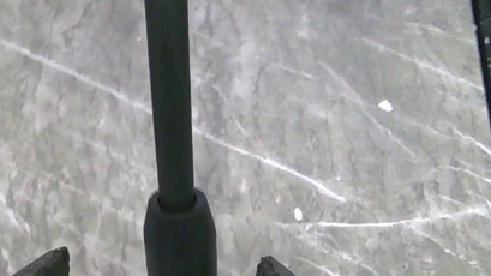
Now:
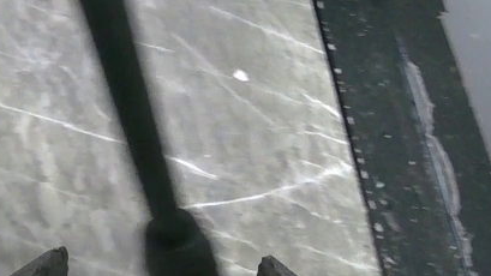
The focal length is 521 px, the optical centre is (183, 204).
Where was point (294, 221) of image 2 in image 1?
[423, 255]
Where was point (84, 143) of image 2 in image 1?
[222, 154]
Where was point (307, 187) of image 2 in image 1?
[443, 223]
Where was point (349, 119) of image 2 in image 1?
out of view
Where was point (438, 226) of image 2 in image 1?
out of view
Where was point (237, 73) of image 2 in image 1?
[382, 103]
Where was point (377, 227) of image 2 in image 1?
out of view
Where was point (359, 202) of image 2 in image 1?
out of view
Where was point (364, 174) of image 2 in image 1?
out of view
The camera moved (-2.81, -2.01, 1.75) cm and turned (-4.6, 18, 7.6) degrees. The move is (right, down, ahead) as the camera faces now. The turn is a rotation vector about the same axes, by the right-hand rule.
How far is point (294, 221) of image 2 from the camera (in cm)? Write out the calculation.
Same point in image 1: (423, 255)
Lens distortion: small
With the camera's turn undone = (423, 255) rotated by (4.6, -18, -7.6) degrees = (246, 191)
Parallax in x = 246 - 294 = -48 px
Pixels from centre = 246 - 183 = 63 px
Depth = (focal length · move right - pixels from centre · move ahead) / parallax = (521 · (-2.81) - 63 · 1.75) / (-48) = (-1464.01 - 110.25) / (-48) = -1574.26 / (-48) = 32.8 cm
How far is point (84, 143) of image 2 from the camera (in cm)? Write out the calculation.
Same point in image 1: (222, 154)
Lens distortion: small
With the camera's turn undone = (222, 154) rotated by (4.6, -18, -7.6) degrees = (45, 115)
Parallax in x = 45 - 84 = -39 px
Pixels from centre = 45 - 183 = -138 px
Depth = (focal length · move right - pixels from centre · move ahead) / parallax = (521 · (-2.81) - (-138) · 1.75) / (-39) = (-1464.01 - (-241.5)) / (-39) = -1222.51 / (-39) = 31.3 cm
